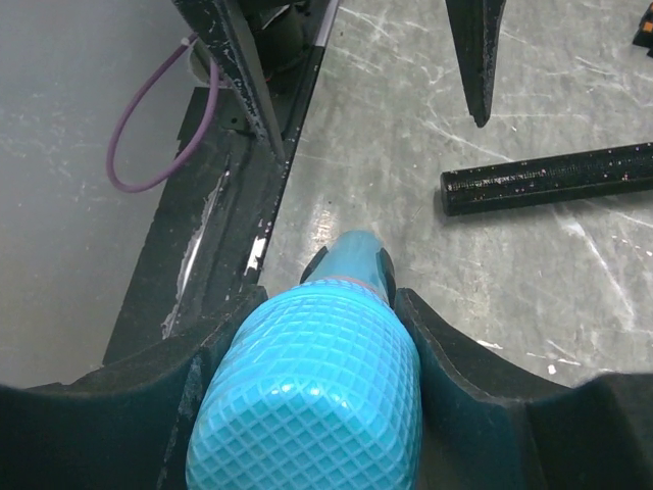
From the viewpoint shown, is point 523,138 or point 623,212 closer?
point 623,212

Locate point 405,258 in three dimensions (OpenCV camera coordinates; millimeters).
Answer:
(70, 12, 387)

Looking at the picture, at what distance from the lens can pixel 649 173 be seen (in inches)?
13.23

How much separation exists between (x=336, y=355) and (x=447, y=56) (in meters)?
0.437

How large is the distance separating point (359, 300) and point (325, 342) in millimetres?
21

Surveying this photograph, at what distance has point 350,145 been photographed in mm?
432

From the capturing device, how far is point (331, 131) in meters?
0.441

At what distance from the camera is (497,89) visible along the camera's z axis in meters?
0.423

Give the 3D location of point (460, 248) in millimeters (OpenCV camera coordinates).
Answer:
(117, 3, 381)

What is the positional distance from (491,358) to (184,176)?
0.413 metres

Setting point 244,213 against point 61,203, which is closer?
point 244,213

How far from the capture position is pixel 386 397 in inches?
3.09

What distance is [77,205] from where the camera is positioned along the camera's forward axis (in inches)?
18.16

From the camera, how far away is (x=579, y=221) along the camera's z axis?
1.212 feet

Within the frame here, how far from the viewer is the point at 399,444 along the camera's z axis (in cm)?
7.6

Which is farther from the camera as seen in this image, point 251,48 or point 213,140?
point 213,140

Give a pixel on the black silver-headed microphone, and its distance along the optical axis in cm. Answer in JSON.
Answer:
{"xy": [579, 176], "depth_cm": 34.6}

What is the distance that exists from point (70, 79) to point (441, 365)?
1.903ft
